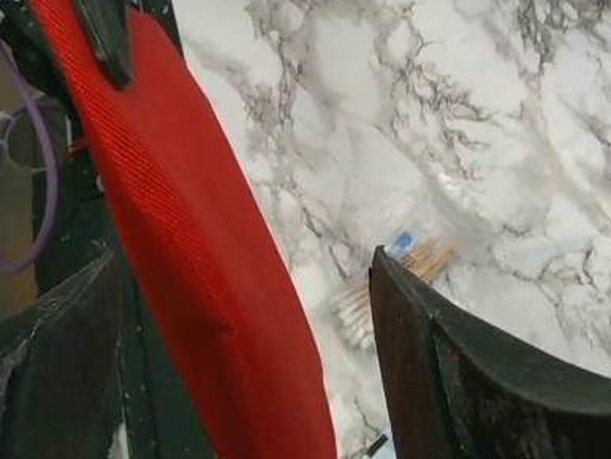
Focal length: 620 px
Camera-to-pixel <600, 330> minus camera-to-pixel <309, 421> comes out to 21 cm.
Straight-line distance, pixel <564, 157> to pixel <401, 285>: 40 cm.
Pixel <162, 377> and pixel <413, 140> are 27 cm apart.
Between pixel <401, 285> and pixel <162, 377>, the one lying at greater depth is pixel <162, 377>.
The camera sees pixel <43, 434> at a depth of 9 cm.
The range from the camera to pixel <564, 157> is 47 cm.
